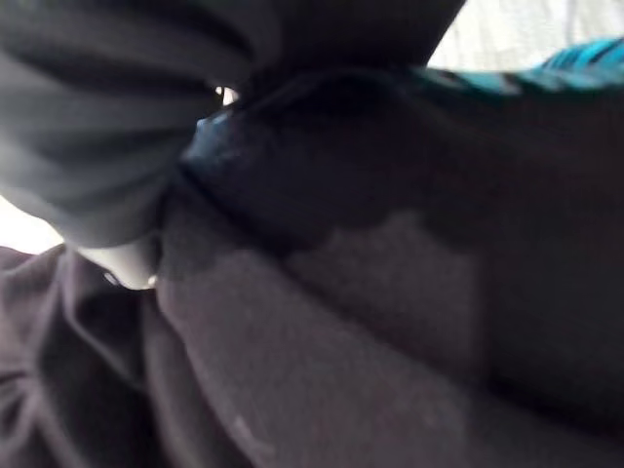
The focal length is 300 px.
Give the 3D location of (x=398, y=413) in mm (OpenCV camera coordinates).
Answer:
(20, 35, 66)

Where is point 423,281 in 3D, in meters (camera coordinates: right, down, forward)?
(0.030, 0.008, 0.077)

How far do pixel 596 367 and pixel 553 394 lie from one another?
0.034 feet

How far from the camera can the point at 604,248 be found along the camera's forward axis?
7.4cm

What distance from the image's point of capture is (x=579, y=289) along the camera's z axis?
7.1cm

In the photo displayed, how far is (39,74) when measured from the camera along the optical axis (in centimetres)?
4.4

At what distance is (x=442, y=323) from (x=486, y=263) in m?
0.02

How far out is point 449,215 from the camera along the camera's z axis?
8.3 centimetres

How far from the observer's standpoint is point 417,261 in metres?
0.08

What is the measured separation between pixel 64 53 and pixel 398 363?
8.1 centimetres

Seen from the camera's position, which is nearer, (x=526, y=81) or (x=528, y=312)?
(x=528, y=312)

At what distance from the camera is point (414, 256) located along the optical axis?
3.11 inches

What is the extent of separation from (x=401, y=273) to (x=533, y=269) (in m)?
0.03

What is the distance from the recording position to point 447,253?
7.9cm

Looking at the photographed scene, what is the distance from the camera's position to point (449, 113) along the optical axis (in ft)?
0.32

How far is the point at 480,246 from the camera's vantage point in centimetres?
7.9

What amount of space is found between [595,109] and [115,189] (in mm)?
134

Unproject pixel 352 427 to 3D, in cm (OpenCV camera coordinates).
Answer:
(1.0, 3.9, 6.8)

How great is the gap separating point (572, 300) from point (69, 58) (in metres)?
0.11

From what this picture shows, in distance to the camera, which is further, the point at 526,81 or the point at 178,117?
the point at 526,81
